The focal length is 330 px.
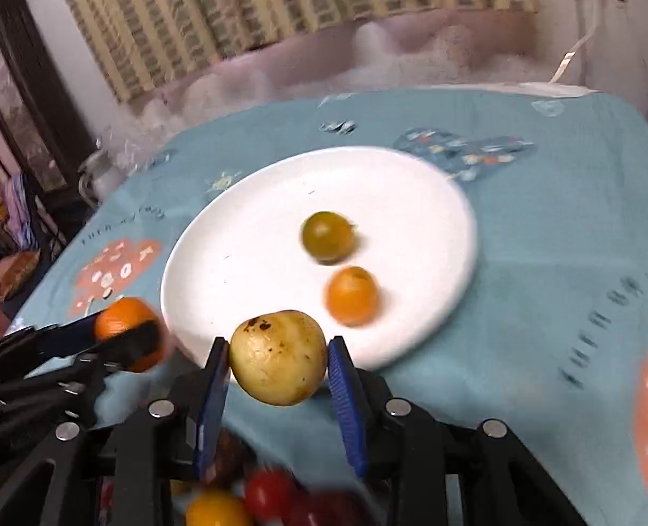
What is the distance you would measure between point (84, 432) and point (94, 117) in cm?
168.0

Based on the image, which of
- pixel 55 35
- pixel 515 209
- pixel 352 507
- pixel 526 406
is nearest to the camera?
pixel 352 507

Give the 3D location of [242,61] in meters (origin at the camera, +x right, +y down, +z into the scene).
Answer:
(-0.253, -0.681, 0.922)

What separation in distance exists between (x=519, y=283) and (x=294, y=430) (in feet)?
0.594

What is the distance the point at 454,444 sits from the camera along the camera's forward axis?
0.067 m

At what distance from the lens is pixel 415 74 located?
2.812ft

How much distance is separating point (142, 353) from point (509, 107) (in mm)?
509

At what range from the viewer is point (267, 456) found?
0.174 metres

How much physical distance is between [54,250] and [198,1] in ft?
5.842

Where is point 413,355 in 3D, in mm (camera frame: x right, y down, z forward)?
(58, 58, 197)

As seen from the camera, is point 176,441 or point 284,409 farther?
point 284,409

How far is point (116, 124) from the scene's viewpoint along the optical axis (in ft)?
3.889

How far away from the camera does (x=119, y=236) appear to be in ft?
1.294

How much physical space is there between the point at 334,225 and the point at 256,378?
164 mm

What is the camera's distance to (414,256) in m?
0.249

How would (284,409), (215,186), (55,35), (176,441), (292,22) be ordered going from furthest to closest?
1. (55,35)
2. (292,22)
3. (215,186)
4. (284,409)
5. (176,441)

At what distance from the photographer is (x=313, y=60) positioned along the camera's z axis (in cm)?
89.0

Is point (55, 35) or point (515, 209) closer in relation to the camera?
point (515, 209)

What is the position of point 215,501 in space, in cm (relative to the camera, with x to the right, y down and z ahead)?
(-5.3, 13.0, 13.5)

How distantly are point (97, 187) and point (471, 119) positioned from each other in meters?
1.027

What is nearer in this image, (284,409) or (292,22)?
(284,409)

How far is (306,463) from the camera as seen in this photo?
167mm

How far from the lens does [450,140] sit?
1.106 feet
